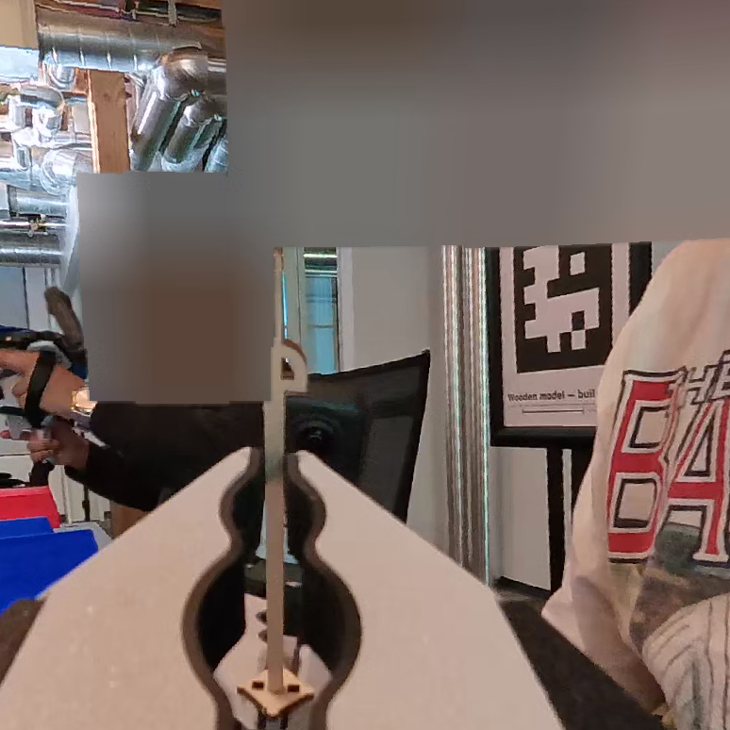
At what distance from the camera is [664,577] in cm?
33.6

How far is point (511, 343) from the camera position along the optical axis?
3.063 feet

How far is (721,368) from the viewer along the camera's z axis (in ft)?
1.100

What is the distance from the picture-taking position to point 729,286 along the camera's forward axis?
0.351 m

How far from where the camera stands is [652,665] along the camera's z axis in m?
0.337

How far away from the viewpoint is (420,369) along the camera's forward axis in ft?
4.687

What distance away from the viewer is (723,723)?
29.5 centimetres
